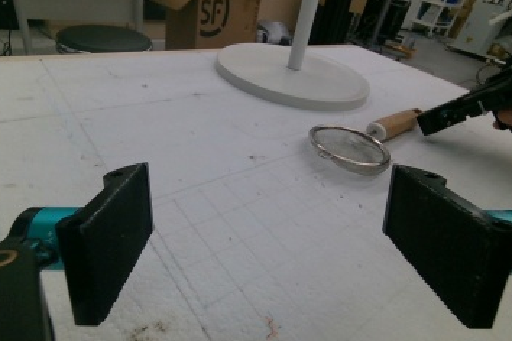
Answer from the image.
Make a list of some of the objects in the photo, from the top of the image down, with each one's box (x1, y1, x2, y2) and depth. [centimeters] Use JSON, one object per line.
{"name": "cardboard box", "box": [448, 17, 467, 39], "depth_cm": 384.1}
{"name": "black round stool", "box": [56, 25, 153, 53], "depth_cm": 103.0}
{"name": "white round stand", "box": [216, 43, 370, 110], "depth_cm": 40.6}
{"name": "metal mesh strainer", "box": [310, 124, 391, 175], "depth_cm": 30.2}

